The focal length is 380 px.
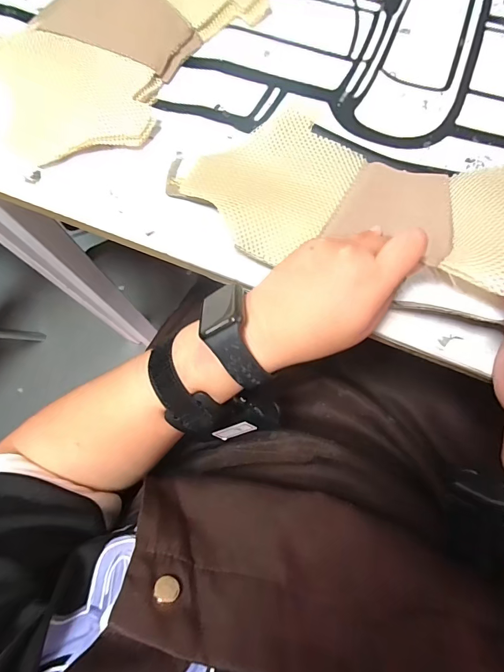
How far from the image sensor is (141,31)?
1.138ft

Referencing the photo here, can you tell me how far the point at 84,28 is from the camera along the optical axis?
1.123 ft

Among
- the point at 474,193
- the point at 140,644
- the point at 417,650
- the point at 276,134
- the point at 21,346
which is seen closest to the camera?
the point at 140,644

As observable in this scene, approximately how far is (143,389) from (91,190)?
18.7 centimetres

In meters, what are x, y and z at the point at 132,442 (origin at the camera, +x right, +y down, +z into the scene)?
(-0.081, 0.072, 0.260)

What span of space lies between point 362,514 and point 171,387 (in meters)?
0.146

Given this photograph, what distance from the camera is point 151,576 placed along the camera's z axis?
0.189 m

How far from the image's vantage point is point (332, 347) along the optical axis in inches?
9.19

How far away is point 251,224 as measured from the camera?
0.919ft

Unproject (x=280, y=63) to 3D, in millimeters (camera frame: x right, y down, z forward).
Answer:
(27, -262, 356)

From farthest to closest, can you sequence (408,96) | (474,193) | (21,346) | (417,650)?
(21,346)
(408,96)
(474,193)
(417,650)

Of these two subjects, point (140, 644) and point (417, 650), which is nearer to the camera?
point (140, 644)

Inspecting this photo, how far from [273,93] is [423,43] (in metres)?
0.162

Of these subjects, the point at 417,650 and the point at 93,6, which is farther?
the point at 93,6

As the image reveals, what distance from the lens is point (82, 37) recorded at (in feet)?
1.103

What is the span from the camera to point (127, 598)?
0.182 meters

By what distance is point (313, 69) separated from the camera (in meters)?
0.353

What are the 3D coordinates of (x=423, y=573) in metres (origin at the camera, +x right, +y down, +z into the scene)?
(0.103, 0.143, 0.229)

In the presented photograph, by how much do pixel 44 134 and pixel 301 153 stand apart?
229 mm

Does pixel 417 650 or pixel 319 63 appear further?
pixel 319 63

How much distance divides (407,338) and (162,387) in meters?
0.178

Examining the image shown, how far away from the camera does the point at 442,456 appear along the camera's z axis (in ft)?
1.214

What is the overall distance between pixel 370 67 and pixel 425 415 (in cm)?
35.9
